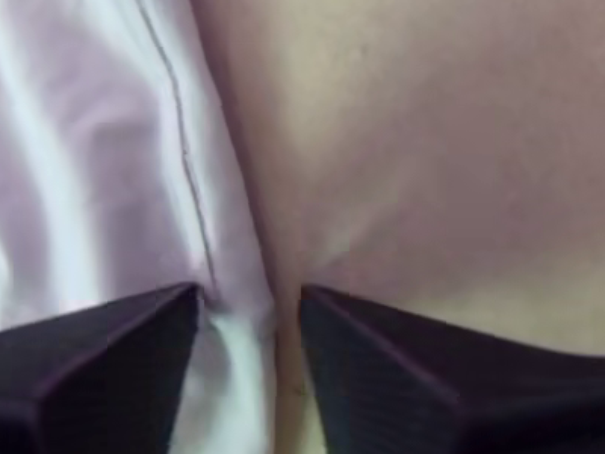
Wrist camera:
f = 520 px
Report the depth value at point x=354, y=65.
10.0 cm.
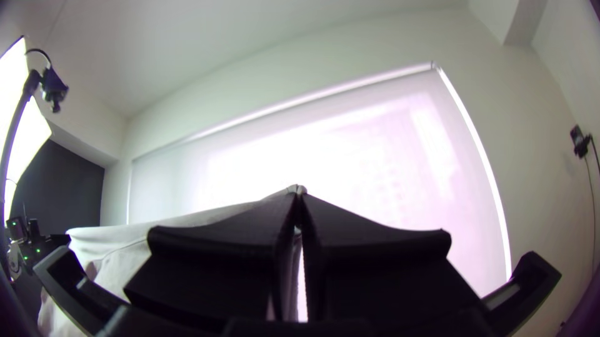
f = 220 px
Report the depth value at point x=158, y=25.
84.6 cm.
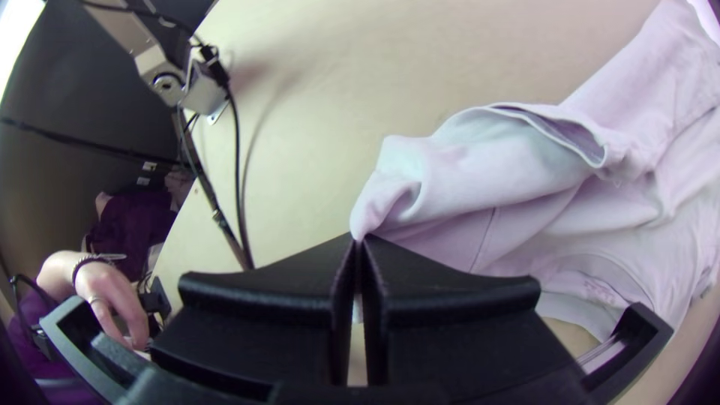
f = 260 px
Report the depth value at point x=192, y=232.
33.6 cm.
